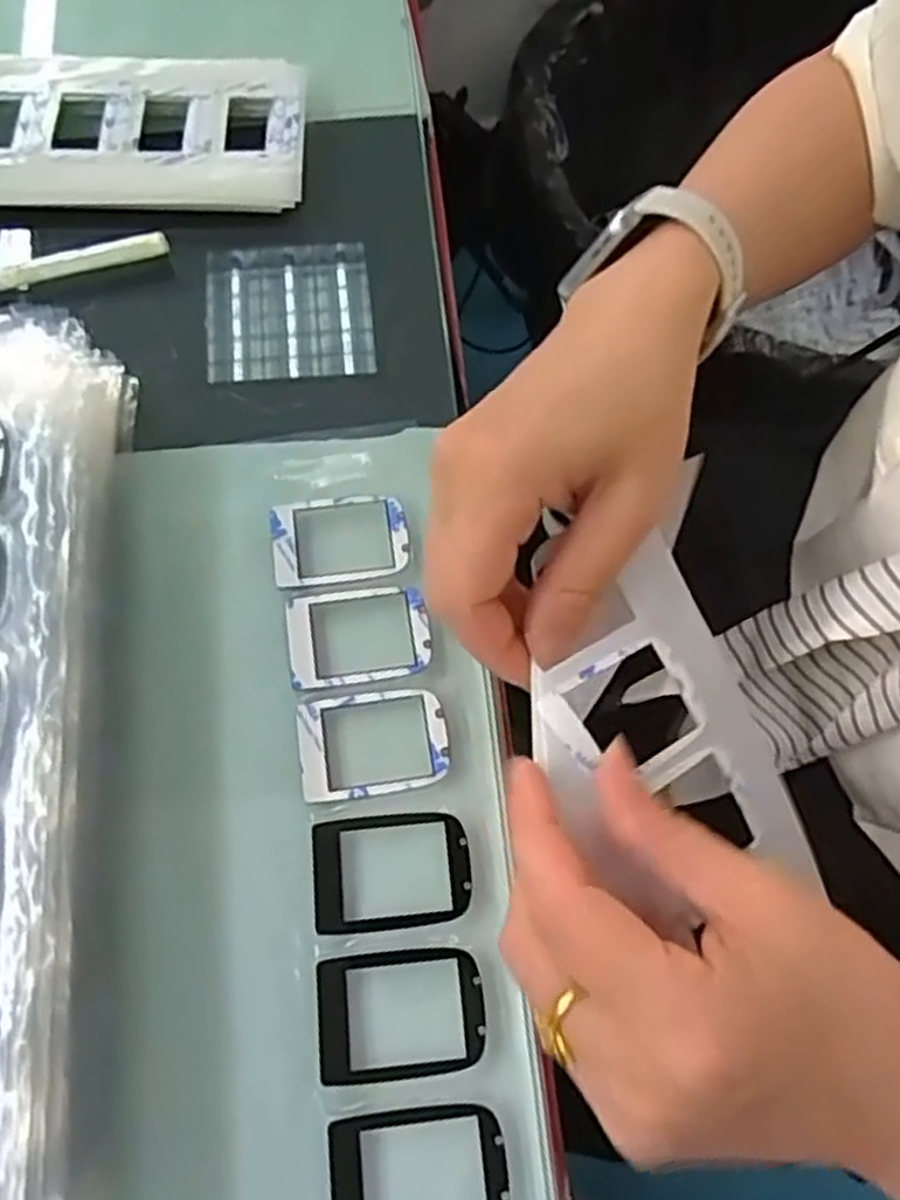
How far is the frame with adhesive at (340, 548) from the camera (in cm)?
33.0
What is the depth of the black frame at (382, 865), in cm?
28.4
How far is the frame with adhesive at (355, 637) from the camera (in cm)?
31.5
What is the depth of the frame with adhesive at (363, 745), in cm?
30.0
